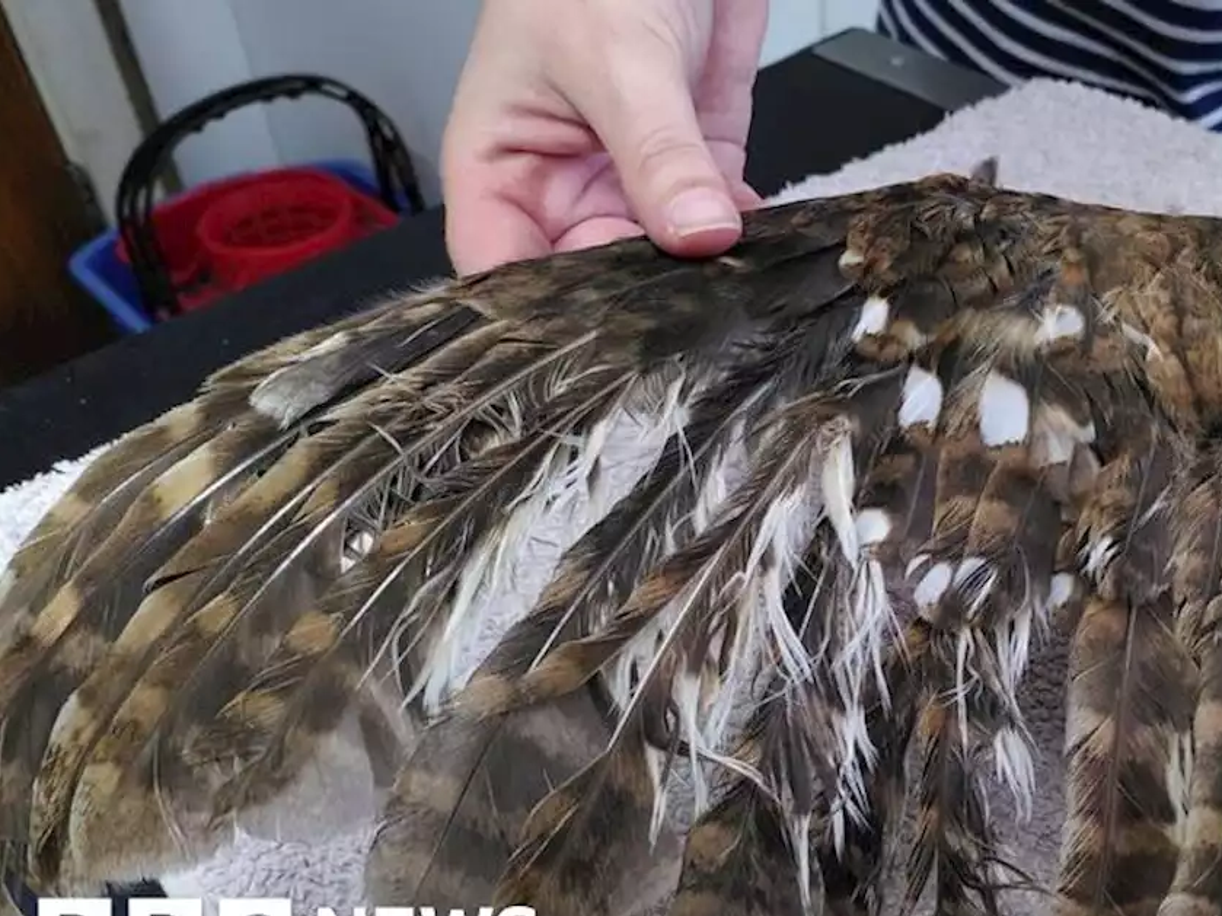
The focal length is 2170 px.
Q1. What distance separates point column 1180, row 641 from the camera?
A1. 0.977 m.

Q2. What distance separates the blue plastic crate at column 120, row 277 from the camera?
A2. 1.866 m.

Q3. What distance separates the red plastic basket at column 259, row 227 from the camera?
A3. 1.943 m.

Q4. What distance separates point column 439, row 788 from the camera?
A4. 0.922 m.

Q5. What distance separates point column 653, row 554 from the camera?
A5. 0.975 m.

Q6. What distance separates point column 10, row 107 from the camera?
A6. 1.778 m.

